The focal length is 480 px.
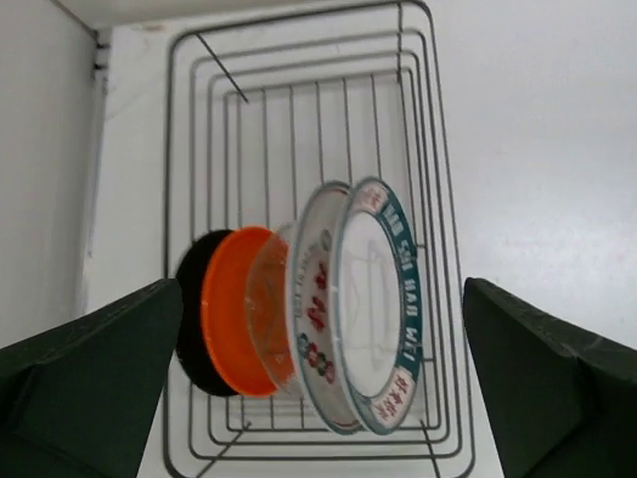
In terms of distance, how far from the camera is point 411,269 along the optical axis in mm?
424

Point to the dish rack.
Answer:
[309, 96]

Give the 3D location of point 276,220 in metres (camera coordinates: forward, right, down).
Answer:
(0.521, -0.045, -0.020)

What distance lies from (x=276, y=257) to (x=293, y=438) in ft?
0.679

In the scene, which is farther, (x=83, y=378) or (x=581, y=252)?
(x=581, y=252)

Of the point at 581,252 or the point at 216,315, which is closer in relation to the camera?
the point at 216,315

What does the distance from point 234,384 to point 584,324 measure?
32.8cm

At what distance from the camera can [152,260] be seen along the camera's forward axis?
1.789ft

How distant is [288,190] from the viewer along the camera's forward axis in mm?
525

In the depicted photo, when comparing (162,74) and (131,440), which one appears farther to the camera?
(162,74)

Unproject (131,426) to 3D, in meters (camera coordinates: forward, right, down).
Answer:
(0.116, -0.045, 0.045)

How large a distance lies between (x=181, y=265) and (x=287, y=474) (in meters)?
0.243

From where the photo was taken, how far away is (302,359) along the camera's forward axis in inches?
11.95

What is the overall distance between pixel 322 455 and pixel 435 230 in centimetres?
25.3

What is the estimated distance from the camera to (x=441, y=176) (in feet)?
1.619

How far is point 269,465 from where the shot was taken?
48.1cm

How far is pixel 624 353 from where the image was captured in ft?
0.280

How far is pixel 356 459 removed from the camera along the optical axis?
46.5 cm
